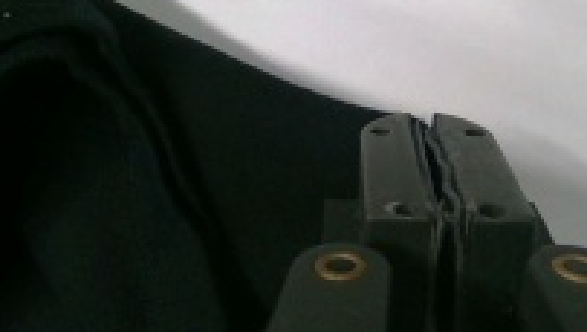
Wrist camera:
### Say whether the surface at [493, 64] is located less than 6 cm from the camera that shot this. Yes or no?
No

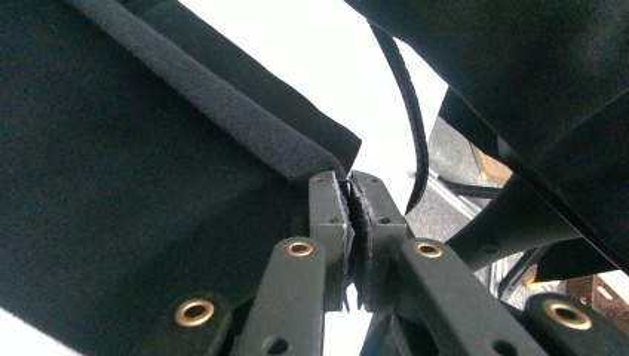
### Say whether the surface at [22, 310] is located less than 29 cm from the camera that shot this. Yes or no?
Yes

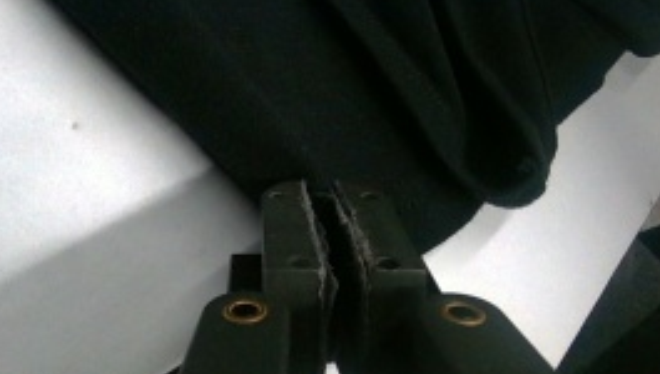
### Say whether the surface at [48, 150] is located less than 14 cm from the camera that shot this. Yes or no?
Yes

